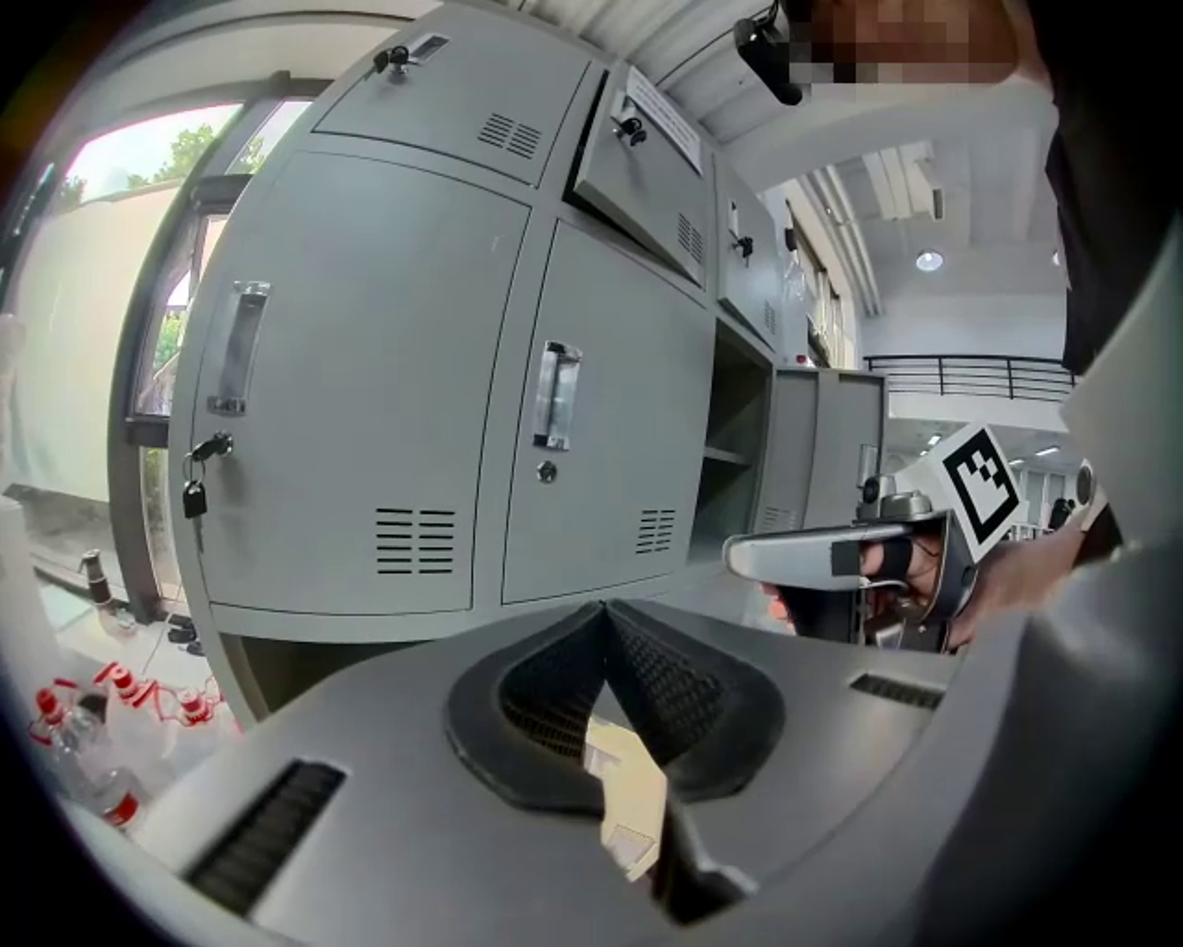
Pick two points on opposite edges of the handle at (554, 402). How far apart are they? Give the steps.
True size ≈ 10.9 cm
Edge pixels: (548, 449), (563, 345)
Size in pixels = √((563 - 548)² + (449 - 345)²) = 105 px
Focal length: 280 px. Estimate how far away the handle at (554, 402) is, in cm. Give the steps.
Distance from the camera = focal length × true size / size in pixels = 280 × 10.9 / 105 = 29.1 cm
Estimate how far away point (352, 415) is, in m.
0.178
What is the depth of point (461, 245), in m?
0.201
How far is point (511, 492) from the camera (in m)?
0.260
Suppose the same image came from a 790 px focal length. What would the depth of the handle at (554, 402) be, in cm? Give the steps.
Distance from the camera = focal length × true size / size in pixels = 790 × 10.9 / 105 = 82.0 cm
